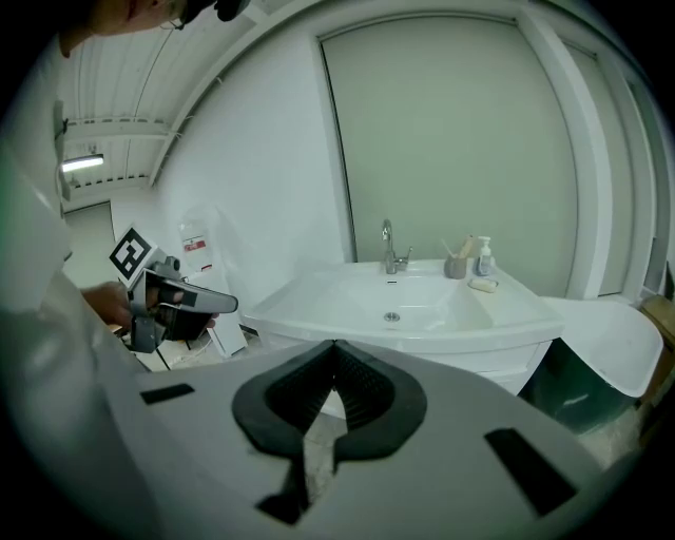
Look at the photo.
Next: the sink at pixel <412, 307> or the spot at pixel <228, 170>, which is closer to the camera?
Measured from the camera, the closer of the sink at pixel <412, 307> and the spot at pixel <228, 170> is the sink at pixel <412, 307>.

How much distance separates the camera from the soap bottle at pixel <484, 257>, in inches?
The estimated depth of the soap bottle at pixel <484, 257> from the camera is 20.8 inches.

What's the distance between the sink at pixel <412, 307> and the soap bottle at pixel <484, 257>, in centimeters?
The actual distance between the sink at pixel <412, 307> and the soap bottle at pixel <484, 257> is close to 38.1 centimeters.

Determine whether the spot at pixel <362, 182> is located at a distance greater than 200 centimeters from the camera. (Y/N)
N.

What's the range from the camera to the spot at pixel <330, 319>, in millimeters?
From the viewpoint of this photo, the spot at pixel <330, 319> is 640 millimeters away.

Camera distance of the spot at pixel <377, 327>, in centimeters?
In camera coordinates, the spot at pixel <377, 327> has a depth of 61.1 centimeters.

